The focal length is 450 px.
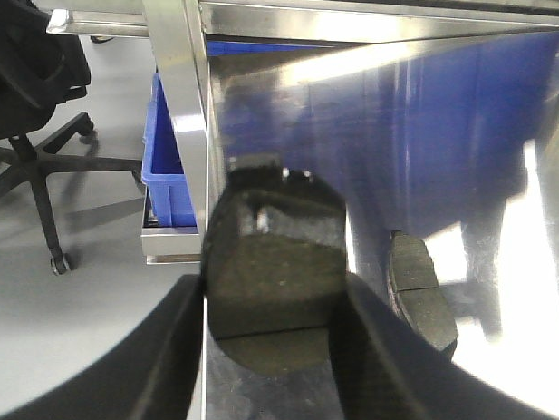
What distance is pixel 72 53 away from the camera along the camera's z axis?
103.7 centimetres

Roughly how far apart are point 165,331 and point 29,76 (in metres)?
1.053

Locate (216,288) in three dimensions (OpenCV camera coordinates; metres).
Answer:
(-0.015, 0.018, 0.104)

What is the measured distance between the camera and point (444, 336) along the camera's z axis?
0.314 meters

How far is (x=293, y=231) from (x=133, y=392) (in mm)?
43

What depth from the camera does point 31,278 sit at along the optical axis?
1286 millimetres

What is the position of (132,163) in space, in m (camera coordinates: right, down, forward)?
(-0.467, -0.147, 1.410)

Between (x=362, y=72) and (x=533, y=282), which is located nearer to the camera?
(x=533, y=282)

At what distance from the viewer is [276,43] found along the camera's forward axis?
1.884 feet

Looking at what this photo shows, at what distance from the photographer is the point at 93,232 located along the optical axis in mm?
1388

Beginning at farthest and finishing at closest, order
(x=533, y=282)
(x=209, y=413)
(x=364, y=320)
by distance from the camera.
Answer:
(x=533, y=282) → (x=209, y=413) → (x=364, y=320)

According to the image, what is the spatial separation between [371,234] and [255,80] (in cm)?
25.9

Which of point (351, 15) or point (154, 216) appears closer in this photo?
point (351, 15)

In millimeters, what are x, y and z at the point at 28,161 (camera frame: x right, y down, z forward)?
(-712, -137, 1257)

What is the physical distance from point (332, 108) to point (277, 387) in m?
0.310

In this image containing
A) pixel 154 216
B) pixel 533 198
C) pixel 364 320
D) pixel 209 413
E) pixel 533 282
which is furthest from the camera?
pixel 154 216

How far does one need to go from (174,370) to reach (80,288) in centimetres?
131.0

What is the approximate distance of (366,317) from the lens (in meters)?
0.094

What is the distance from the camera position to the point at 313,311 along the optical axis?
108mm

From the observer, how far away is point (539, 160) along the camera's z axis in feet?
1.448

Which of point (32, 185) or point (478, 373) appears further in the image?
point (32, 185)

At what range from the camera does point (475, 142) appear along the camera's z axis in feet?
1.507

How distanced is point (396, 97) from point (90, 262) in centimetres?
109.6
